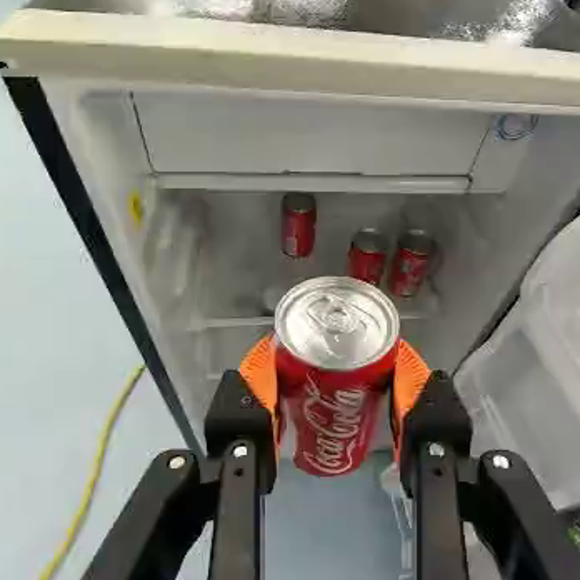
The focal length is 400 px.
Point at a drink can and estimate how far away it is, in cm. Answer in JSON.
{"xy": [414, 254], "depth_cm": 58.4}
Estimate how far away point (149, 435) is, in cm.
85.8
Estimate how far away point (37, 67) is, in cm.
23.1
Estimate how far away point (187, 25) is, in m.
0.258
